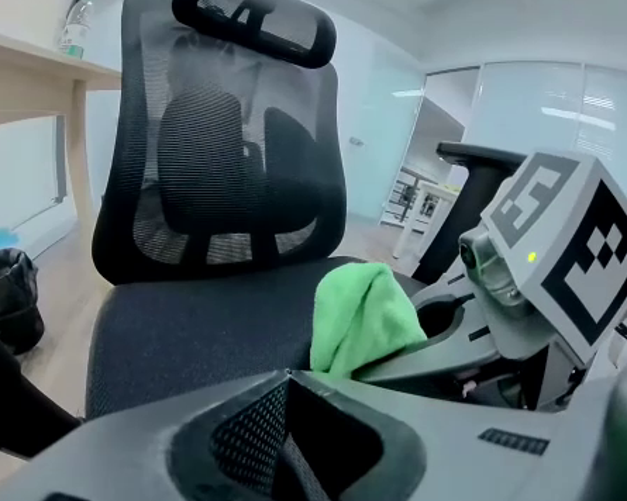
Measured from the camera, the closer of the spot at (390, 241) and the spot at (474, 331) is the spot at (474, 331).
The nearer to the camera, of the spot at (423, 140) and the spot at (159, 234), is the spot at (159, 234).
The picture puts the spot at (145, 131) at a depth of 8 inches.
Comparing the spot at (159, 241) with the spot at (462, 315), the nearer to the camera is the spot at (462, 315).
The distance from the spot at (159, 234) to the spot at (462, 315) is 14 inches.
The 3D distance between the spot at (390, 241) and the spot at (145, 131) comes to 107 inches.
